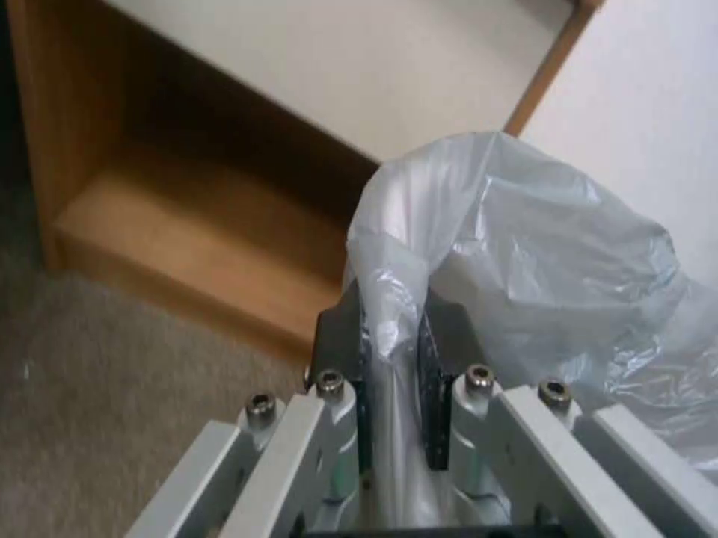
Estimate the camera's range to the garbage bag at pixel column 523, row 261.
a) 0.023 m
b) 0.166 m
c) 0.086 m
d) 0.044 m
b) 0.166 m
How far does the surface at column 685, row 198 lie from the point of view of this shot?
a) 0.700 m
b) 0.340 m
a) 0.700 m
I'd like to know the distance between the surface at column 483, row 81 and the garbage bag at pixel column 523, row 261.
a) 0.096 m
b) 0.280 m
c) 0.057 m
d) 0.164 m
d) 0.164 m
Length of the straight line joining the surface at column 685, row 198 and the surface at column 114, row 314?
a) 0.532 m
b) 0.974 m
b) 0.974 m
Taking depth into account, what's the distance between the surface at column 57, row 189 and the surface at column 370, row 104?
a) 0.766 m
b) 1.140 m
c) 0.515 m
d) 0.346 m
d) 0.346 m
